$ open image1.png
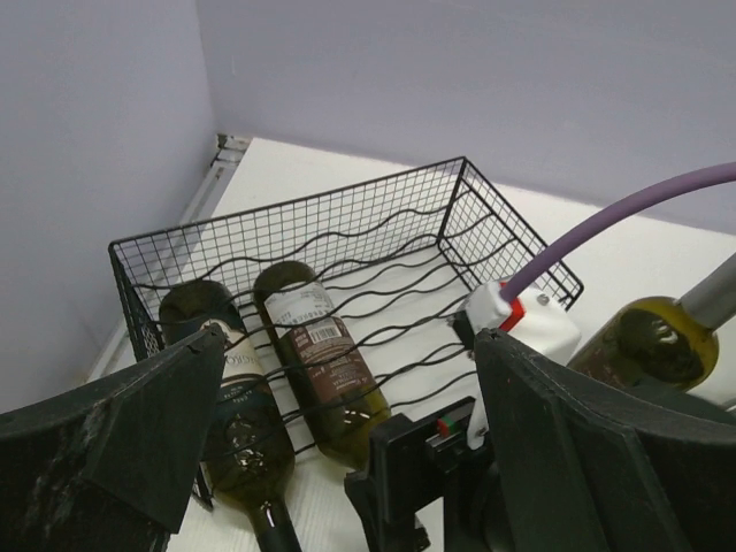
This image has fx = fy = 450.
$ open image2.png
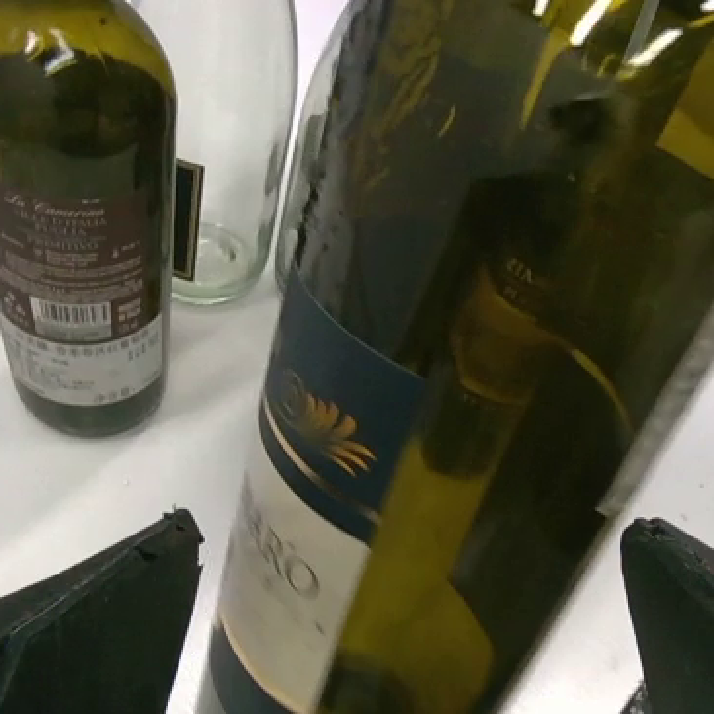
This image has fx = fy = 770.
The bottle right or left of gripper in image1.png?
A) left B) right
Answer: A
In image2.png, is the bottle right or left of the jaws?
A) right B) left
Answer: B
